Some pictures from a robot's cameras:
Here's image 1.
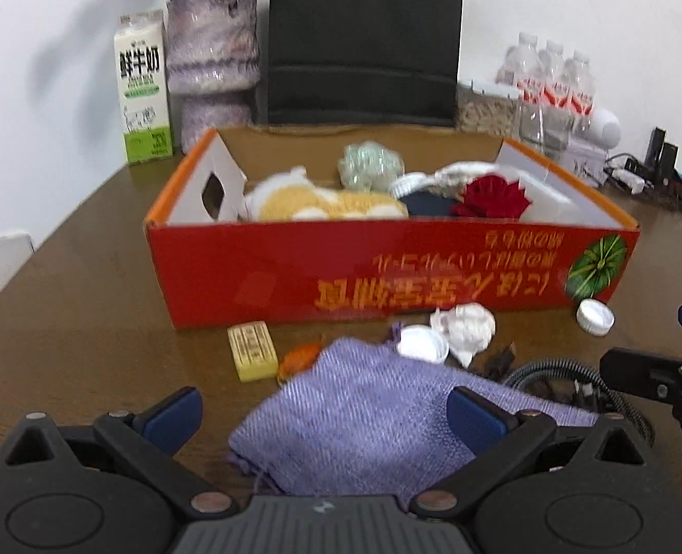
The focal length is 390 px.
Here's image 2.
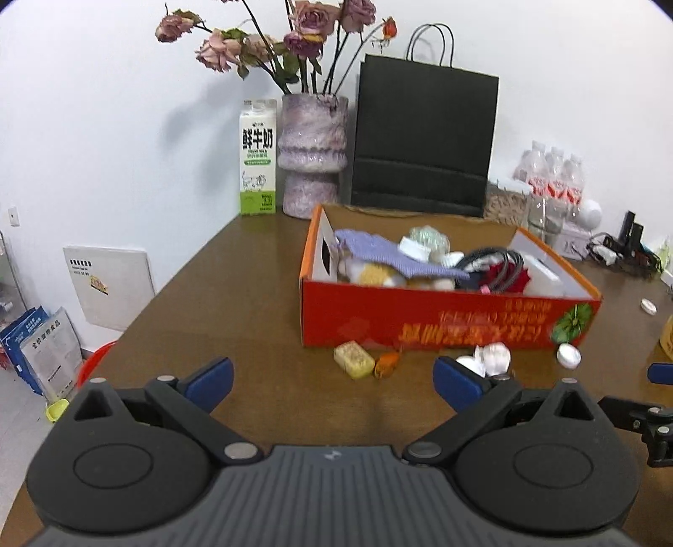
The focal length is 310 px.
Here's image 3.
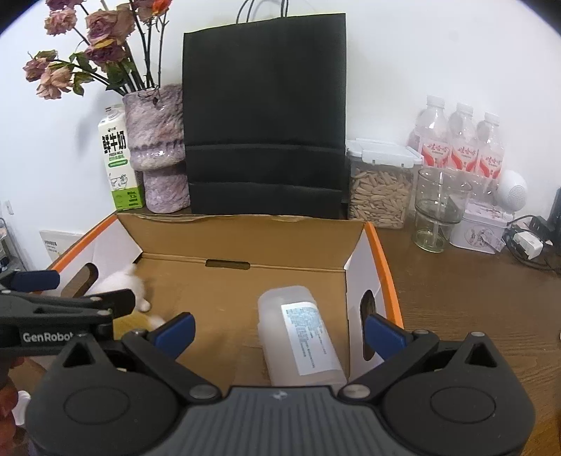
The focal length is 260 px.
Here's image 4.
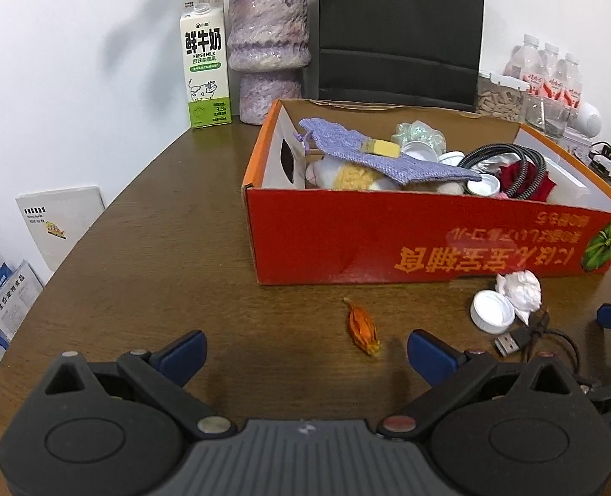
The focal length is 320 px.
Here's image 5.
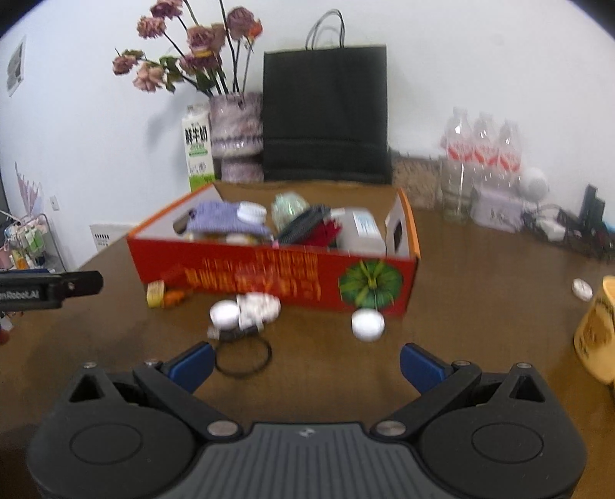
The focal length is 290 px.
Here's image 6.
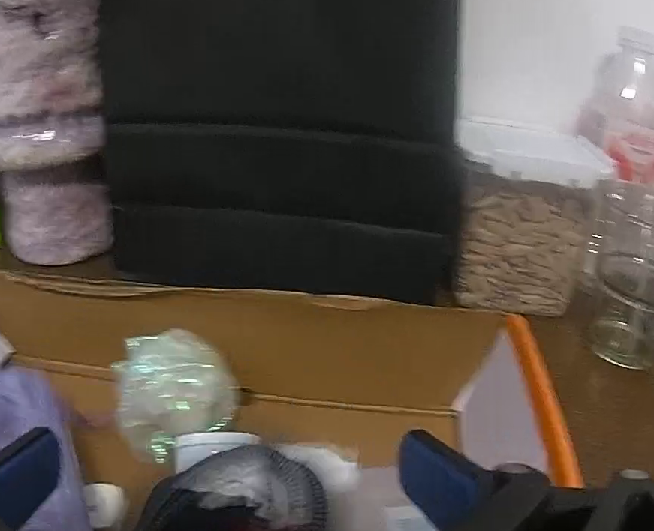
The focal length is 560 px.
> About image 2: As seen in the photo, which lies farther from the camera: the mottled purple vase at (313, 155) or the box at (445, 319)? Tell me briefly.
Farther: the mottled purple vase
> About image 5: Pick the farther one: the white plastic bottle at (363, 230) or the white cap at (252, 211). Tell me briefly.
the white cap
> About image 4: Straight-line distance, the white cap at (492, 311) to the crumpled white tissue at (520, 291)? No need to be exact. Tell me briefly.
Around 3cm, point to point.
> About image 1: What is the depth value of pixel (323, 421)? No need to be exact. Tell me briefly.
I'd say 16cm.
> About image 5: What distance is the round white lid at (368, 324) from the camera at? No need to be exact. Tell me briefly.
I'd estimate 26cm.
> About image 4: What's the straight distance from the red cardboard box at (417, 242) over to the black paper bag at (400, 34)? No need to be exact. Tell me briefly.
Roughly 39cm in a straight line.
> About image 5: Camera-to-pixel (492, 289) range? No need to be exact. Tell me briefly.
Depth: 31cm.
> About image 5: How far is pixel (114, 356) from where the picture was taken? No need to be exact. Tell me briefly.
23cm, roughly.
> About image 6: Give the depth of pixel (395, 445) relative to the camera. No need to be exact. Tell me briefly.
Its depth is about 29cm.
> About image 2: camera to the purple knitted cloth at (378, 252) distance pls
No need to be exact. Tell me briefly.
The depth is 33cm.
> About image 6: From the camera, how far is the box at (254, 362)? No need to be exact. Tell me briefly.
That's 30cm.
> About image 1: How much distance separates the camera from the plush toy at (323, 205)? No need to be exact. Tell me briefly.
It's about 24cm away.
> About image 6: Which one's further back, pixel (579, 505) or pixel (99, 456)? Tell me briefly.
It would be pixel (99, 456).
